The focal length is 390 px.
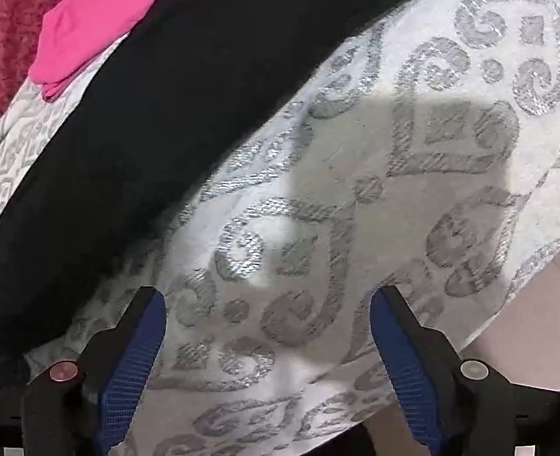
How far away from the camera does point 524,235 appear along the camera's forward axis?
0.462 feet

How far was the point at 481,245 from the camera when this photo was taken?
0.144 meters

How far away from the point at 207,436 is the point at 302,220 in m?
0.123

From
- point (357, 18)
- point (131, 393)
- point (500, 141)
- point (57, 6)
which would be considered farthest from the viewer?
point (57, 6)

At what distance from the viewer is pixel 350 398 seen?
0.194m

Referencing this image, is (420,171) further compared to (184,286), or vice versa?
(184,286)

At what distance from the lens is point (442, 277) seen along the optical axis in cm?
15.0

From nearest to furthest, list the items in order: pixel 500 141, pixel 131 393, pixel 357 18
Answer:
pixel 131 393, pixel 500 141, pixel 357 18

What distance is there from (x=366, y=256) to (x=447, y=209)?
36 mm

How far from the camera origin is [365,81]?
0.512ft

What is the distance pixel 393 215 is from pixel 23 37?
59.4 centimetres

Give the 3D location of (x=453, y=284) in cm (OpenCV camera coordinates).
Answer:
(7.1, 2.5, 15.1)

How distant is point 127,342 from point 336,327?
0.091 metres

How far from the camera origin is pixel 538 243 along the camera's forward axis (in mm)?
142

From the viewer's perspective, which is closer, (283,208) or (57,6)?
(283,208)

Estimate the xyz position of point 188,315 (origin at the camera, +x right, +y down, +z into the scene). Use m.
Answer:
(-0.038, 0.037, 0.161)

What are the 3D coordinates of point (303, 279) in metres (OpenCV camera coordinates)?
(0.009, 0.020, 0.151)

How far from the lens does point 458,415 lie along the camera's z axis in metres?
0.066

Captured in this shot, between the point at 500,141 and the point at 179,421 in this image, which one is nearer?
the point at 500,141

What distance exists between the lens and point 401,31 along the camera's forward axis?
6.16 inches

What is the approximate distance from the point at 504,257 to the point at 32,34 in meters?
0.633

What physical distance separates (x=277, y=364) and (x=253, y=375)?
0.012 metres

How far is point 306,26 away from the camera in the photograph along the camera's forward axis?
0.542 ft
